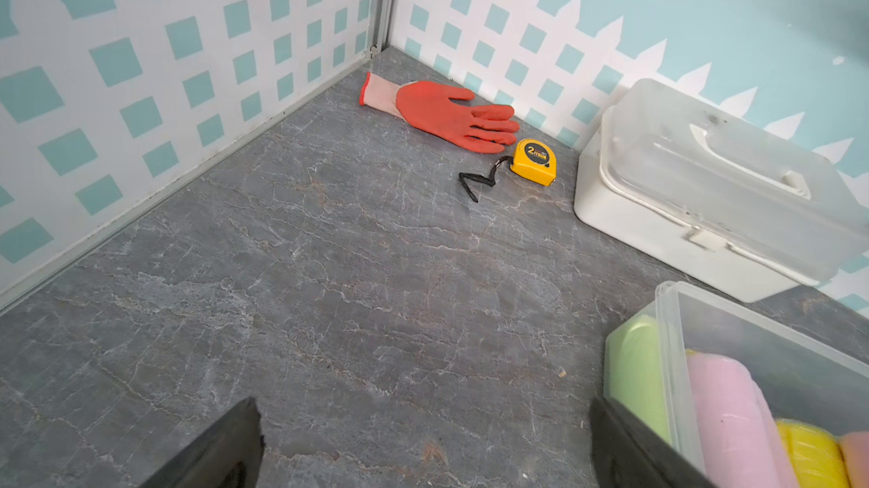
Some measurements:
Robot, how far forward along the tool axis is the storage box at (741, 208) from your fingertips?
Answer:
The gripper's remaining advance to be level with the storage box at (741, 208) is 25.6 cm.
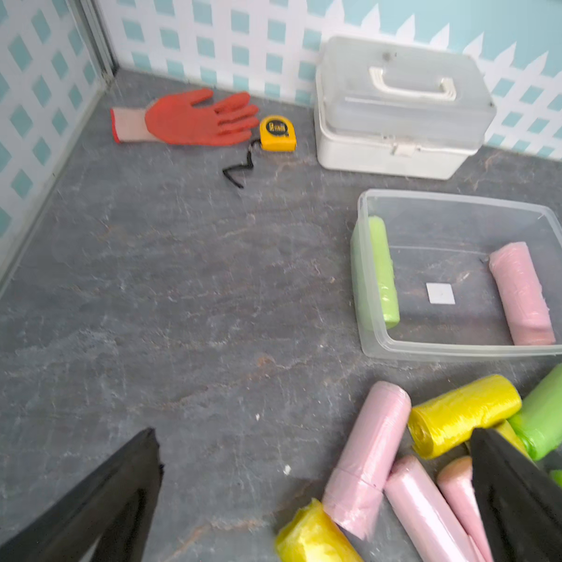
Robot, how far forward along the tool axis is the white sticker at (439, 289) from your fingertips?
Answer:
The gripper's remaining advance to be level with the white sticker at (439, 289) is 34.2 cm.
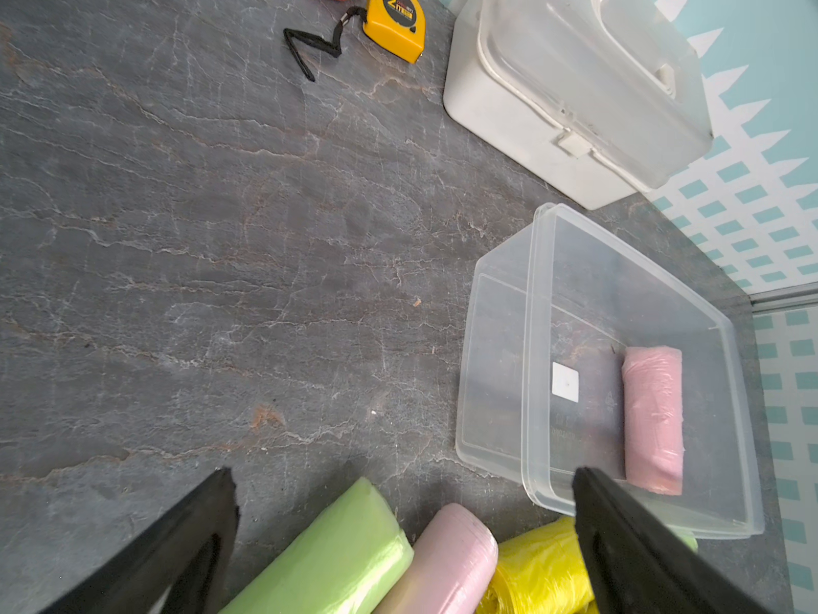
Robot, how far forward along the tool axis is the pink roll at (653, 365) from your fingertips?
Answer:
The gripper's remaining advance to be level with the pink roll at (653, 365) is 23.5 cm.
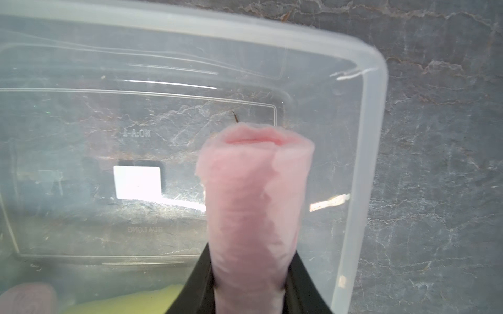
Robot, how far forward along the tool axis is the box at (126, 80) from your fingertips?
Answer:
The gripper's remaining advance to be level with the box at (126, 80) is 9.4 cm.
